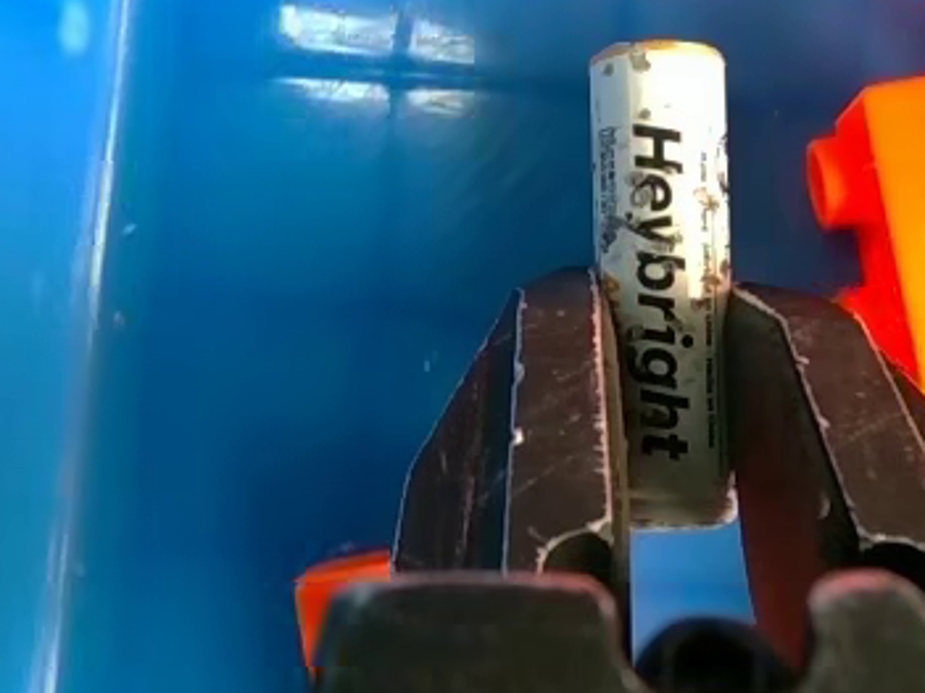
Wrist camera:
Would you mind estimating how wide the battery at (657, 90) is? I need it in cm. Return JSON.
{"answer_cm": 1.3}

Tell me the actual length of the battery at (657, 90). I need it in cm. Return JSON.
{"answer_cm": 5.0}

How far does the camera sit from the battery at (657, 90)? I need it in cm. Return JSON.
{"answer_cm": 10.7}

